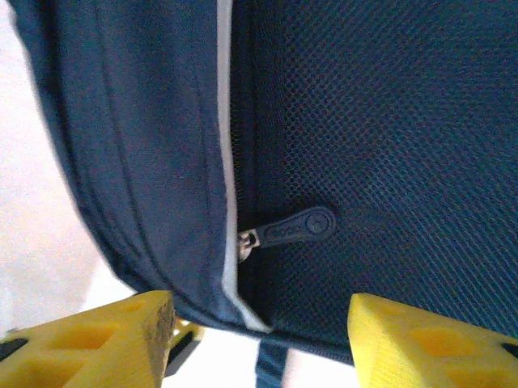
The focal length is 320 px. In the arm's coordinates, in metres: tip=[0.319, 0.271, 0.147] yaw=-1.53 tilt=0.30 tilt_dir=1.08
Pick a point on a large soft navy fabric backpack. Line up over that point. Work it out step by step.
Large soft navy fabric backpack: pixel (272, 159)
Going straight down, the gripper lands at: (287, 244)
Gap right in the image ≈ -0.009 m
Gap up in the image ≈ 0.034 m
Image right, in the arm's axes = (cos(yaw), sin(yaw)) = (cos(-1.53), sin(-1.53)) = (0.041, -0.999)
Image up, in the arm's axes = (-sin(yaw), cos(yaw)) = (0.999, 0.041)
Move = gap right × image right + gap up × image up = -0.009 × (0.041, -0.999) + 0.034 × (0.999, 0.041) = (0.034, 0.010) m
New position = tip + move = (0.319, 0.271) + (0.034, 0.010) = (0.353, 0.281) m
Length of the move = √(0.034² + 0.010²) = 0.035 m
Lined up to begin with (within 0.02 m)? 0.035 ≥ 0.02, so no
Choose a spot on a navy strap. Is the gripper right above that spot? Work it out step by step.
Navy strap: pixel (270, 364)
Going straight down, the gripper lands at: (287, 244)
Gap right in the image ≈ -0.025 m
Gap up in the image ≈ -0.158 m
Image right, in the arm's axes = (cos(yaw), sin(yaw)) = (cos(-1.53), sin(-1.53)) = (0.041, -0.999)
Image up, in the arm's axes = (-sin(yaw), cos(yaw)) = (0.999, 0.041)
Move = gap right × image right + gap up × image up = -0.025 × (0.041, -0.999) + (-0.158) × (0.999, 0.041) = (-0.159, 0.018) m
New position = tip + move = (0.319, 0.271) + (-0.159, 0.018) = (0.160, 0.289) m
Length of the move = √((-0.159)² + 0.018²) = 0.160 m
Lined up (within 0.02 m)? 0.160 ≥ 0.02, so no
